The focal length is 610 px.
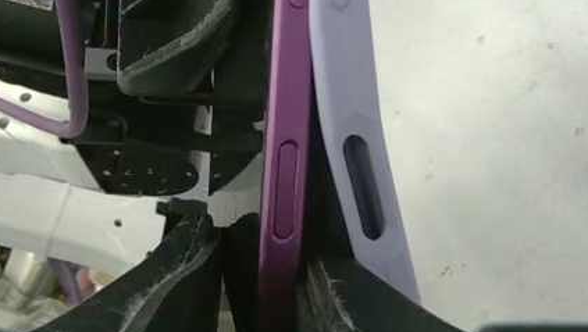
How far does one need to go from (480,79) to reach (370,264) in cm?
40.1

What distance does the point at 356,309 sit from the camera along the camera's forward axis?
86 mm

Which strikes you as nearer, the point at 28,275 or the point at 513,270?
the point at 513,270

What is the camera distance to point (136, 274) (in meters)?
0.099

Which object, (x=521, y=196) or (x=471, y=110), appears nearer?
(x=521, y=196)

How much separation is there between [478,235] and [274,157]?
0.351 meters

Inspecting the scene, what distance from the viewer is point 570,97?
1.320 feet

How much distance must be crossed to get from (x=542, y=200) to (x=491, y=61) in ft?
0.438

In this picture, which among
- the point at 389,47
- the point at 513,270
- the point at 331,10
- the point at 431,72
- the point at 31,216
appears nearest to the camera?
the point at 331,10

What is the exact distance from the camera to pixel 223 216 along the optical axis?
149 millimetres

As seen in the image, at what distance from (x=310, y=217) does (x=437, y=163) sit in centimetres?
38.7

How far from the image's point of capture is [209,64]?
158 mm

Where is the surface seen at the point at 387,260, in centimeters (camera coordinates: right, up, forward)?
(1.7, -1.7, 11.2)

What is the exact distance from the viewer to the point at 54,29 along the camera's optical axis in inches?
10.06

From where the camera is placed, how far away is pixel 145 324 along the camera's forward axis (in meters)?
0.078

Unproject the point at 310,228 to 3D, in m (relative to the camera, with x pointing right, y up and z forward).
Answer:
(0.003, -0.012, 0.114)

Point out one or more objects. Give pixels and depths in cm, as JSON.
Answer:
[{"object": "purple phone", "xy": [287, 192], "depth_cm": 10.3}]

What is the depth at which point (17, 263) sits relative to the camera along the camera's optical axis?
1.448 metres
